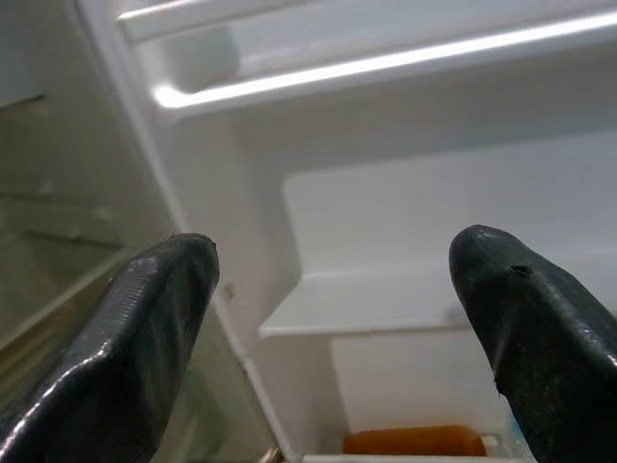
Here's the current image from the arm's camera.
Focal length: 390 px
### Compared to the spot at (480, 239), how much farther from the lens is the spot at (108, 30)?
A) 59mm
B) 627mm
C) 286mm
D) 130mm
D)

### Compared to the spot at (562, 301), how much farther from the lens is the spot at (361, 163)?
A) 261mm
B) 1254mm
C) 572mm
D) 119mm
A)

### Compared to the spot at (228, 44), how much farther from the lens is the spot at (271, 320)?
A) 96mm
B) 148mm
A)

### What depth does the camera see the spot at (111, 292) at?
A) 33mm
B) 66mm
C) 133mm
B)

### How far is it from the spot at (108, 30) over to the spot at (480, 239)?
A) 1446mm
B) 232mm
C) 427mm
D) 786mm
B)

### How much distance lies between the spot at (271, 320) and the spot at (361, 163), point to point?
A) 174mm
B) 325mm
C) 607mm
A)

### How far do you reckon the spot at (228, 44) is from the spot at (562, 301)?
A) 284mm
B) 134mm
A)

